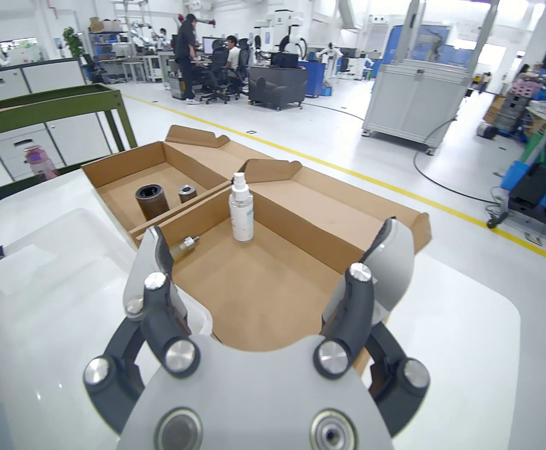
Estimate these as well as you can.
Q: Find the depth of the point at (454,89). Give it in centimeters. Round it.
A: 193 cm.
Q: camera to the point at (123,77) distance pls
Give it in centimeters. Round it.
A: 530 cm.
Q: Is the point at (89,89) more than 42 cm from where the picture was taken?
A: Yep.
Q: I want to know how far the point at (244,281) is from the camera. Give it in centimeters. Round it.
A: 33 cm.
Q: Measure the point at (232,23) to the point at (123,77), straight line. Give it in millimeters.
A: 3235 mm.
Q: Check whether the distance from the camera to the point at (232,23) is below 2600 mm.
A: Nope.
